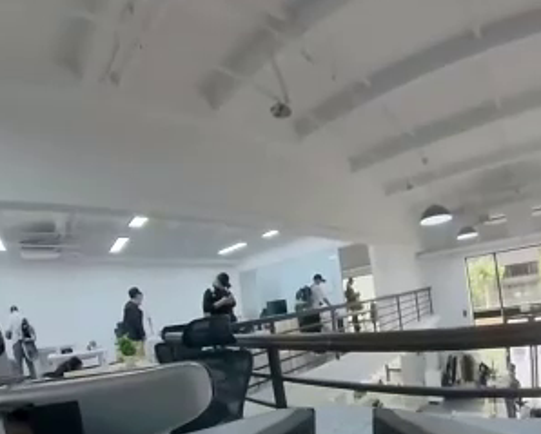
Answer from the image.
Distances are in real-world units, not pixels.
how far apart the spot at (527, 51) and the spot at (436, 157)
Roughly 8.1 ft

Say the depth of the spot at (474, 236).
Roughly 16.1 ft

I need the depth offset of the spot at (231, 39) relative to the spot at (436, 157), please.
Roughly -6.2 ft

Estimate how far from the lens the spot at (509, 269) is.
Roughly 14.2 ft

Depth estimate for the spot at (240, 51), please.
Roughly 9.1 ft

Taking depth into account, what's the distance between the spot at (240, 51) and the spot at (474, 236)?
Roughly 18.3 ft

